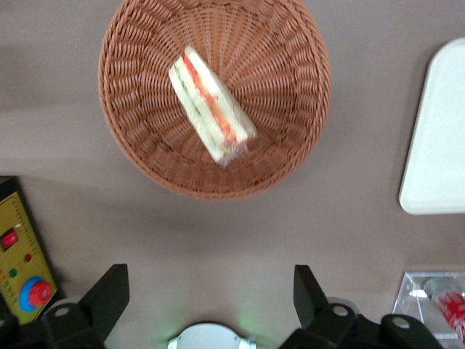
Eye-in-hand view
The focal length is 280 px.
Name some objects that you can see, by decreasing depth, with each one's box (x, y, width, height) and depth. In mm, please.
clear plastic container: [393, 272, 72, 77], 572 mm
red labeled bottle: [424, 277, 41, 66], 514 mm
yellow control box: [0, 192, 57, 132], 491 mm
white plastic tray: [400, 38, 65, 176], 460 mm
brown wicker basket: [99, 0, 232, 200], 373 mm
wrapped sandwich: [169, 47, 87, 120], 314 mm

